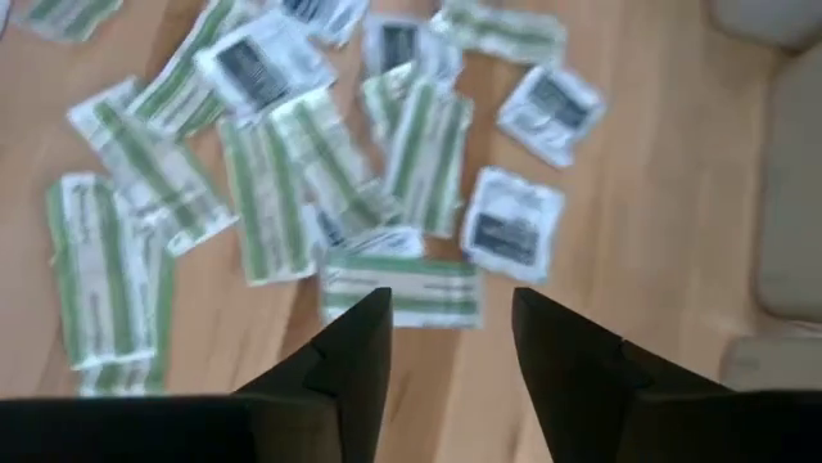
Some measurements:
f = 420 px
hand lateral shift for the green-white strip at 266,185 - 9 centimeters left
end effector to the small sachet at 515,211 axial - 13 centimeters
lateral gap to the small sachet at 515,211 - 4 centimeters right
